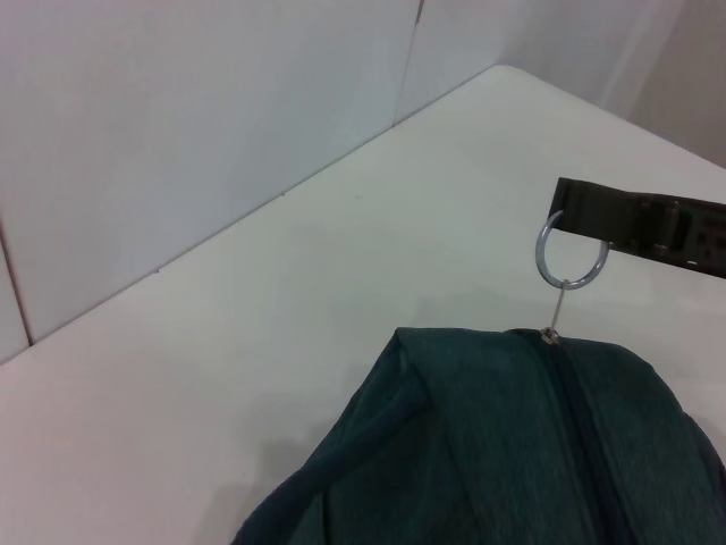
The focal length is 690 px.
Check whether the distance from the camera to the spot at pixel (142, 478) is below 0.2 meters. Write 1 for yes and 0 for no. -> 0
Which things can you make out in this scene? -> I can see a dark green fabric item with a zip, a metal ring, a black gripper part, a white tabletop and pale wall panels.
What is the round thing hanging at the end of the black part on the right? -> It is a silver-coloured metal ring.
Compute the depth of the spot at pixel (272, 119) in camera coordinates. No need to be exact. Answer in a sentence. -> The spot at pixel (272, 119) sits 0.50 meters from the camera.
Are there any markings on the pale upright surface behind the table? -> Yes, it has thin, dark, upright seam lines between its panels.
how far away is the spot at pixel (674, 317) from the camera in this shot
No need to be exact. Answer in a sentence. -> In camera coordinates, the spot at pixel (674, 317) has a depth of 0.55 meters.
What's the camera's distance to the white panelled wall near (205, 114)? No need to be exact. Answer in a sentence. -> The depth at the white panelled wall near (205, 114) is 0.44 meters.
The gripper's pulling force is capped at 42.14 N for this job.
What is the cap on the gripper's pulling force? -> 42.14 N
